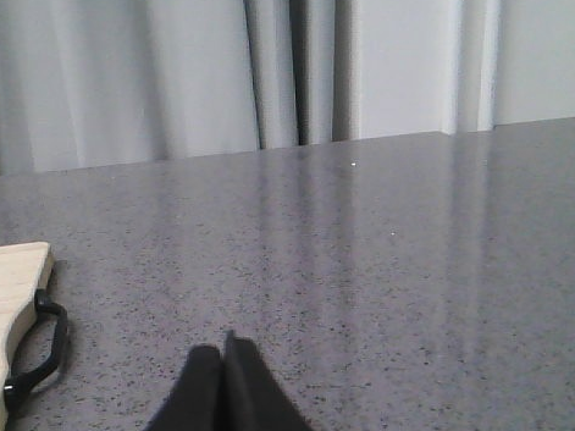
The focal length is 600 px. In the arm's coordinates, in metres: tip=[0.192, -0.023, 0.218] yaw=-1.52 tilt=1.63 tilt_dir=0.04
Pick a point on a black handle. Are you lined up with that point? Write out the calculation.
Black handle: at (18, 387)
Going straight down, the gripper lands: below the picture
Offset right in the picture ≈ -0.109 m
Offset up in the picture ≈ 0.151 m
Picture right, in the arm's axes = (cos(yaw), sin(yaw)) = (cos(-1.52), sin(-1.52)) = (0.051, -0.999)
Picture up, in the arm's axes = (-sin(yaw), cos(yaw)) = (0.999, 0.051)
Move = offset right × picture right + offset up × picture up = -0.109 × (0.051, -0.999) + 0.151 × (0.999, 0.051) = (0.145, 0.117) m
New position = tip + move = (0.192, -0.023) + (0.145, 0.117) = (0.337, 0.094) m
Length of the move = √(0.145² + 0.117²) = 0.186 m
Lined up (within 0.02 m)? 0.186 ≥ 0.02, so no
